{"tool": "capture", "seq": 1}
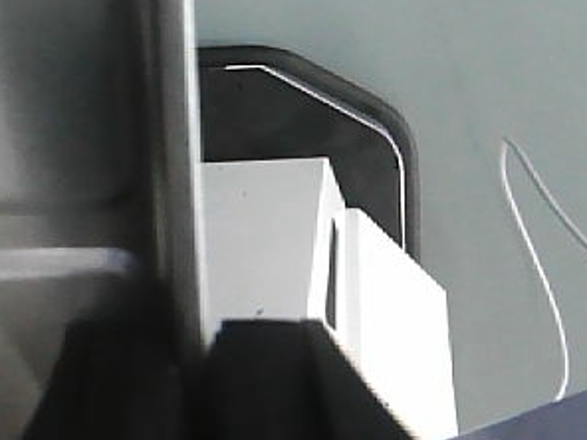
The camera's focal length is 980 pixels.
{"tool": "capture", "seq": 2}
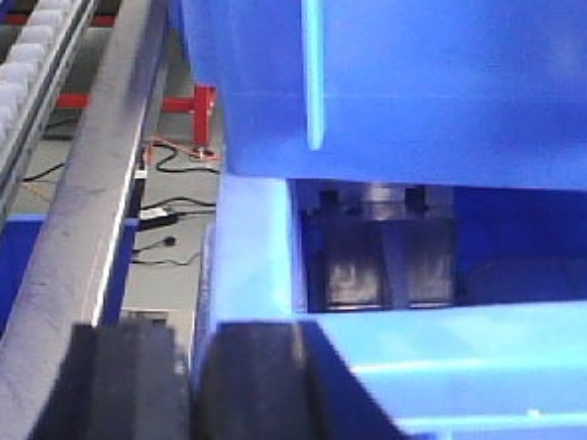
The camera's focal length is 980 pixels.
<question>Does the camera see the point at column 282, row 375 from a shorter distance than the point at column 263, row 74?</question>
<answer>yep</answer>
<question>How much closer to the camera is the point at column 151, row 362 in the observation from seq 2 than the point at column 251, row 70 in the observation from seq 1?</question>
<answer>1.001 m</answer>
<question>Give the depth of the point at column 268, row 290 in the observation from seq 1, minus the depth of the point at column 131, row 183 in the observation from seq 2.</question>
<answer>0.228 m</answer>
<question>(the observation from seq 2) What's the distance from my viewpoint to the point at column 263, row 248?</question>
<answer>0.237 m</answer>
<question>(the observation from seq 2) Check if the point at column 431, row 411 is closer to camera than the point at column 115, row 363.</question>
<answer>nope</answer>
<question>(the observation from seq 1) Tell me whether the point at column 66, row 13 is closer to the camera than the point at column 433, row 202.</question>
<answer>yep</answer>
